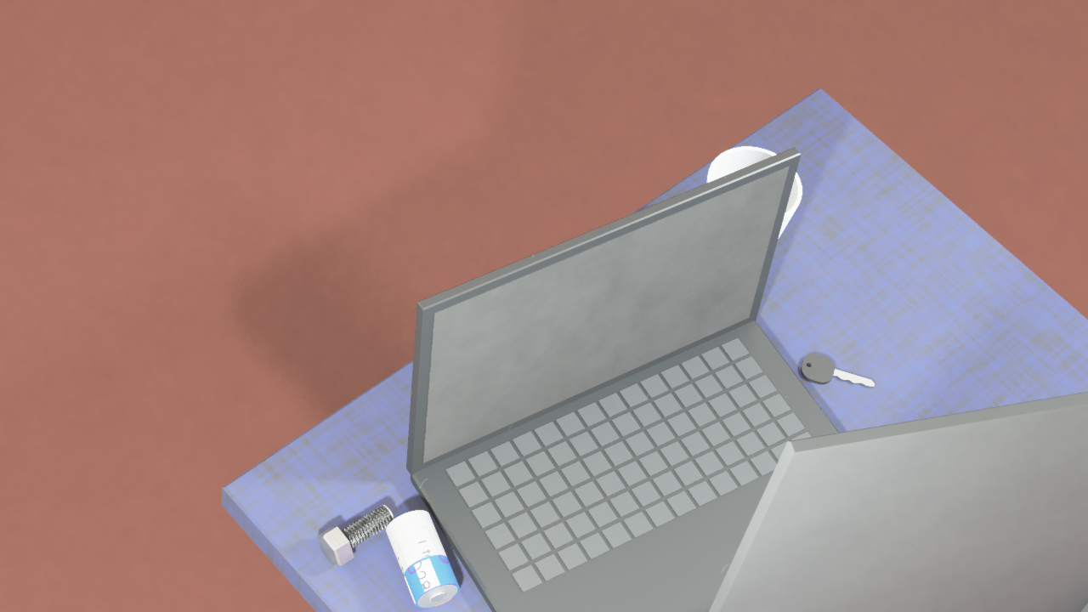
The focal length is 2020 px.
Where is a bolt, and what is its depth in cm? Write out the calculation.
Location: (353, 535)
Edges: (323, 554), (391, 511)
Apparent span = √((391 - 323)² + (554 - 511)²) = 80 px
Actual span ≈ 5.7 cm
Depth = focal length × actual span / apparent span = 2020 × 5.7 / 80 = 143.9 cm
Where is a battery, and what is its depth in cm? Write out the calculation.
Location: (422, 559)
Edges: (400, 567), (444, 550)
Apparent span = √((444 - 400)² + (567 - 550)²) = 47 px
Actual span ≈ 3.2 cm
Depth = focal length × actual span / apparent span = 2020 × 3.2 / 47 = 137.5 cm
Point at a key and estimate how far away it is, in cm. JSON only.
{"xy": [827, 371], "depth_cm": 157.7}
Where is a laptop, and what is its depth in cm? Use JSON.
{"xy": [611, 405], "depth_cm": 151.9}
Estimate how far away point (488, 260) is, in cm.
239.1
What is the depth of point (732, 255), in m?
1.490
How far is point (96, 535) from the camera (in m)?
2.117
